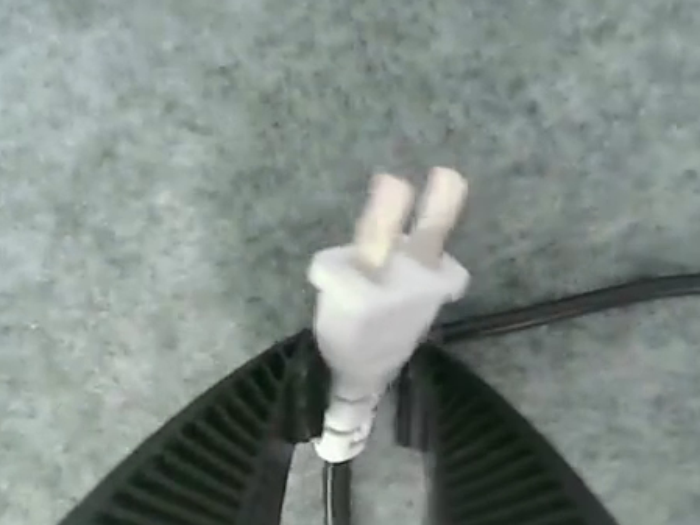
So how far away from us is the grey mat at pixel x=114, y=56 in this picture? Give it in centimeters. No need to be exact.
It's 12 cm away.
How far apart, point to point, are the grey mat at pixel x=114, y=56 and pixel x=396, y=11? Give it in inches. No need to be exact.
Roughly 2 in.
